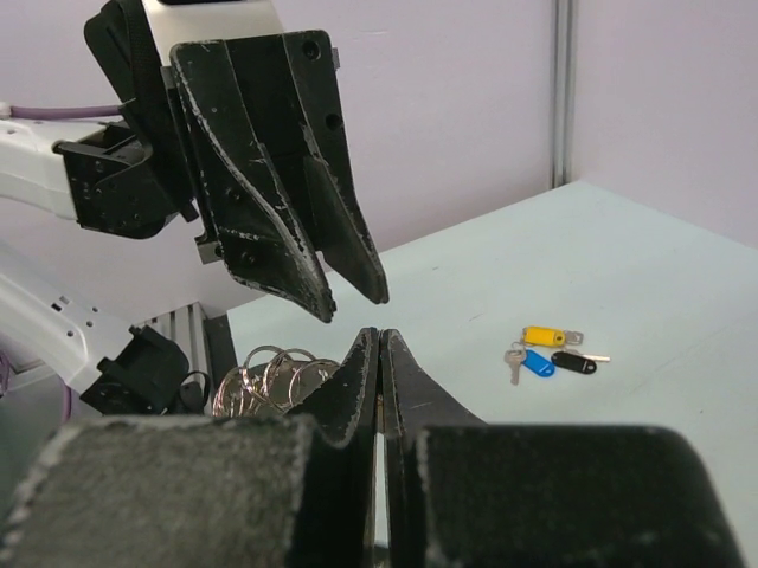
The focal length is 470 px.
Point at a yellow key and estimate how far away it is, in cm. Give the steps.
Pixel: (535, 336)
Edge pixels: (524, 334), (565, 339)
Size in the image = √((565 - 524)² + (339 - 334)²) = 41 px
Actual size ≈ 4.7 cm
Depth = focal length · actual size / size in the image = 470 · 4.7 / 41 = 53.9 cm
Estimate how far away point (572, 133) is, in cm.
86.9
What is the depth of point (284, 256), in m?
0.18
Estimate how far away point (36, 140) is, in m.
0.29
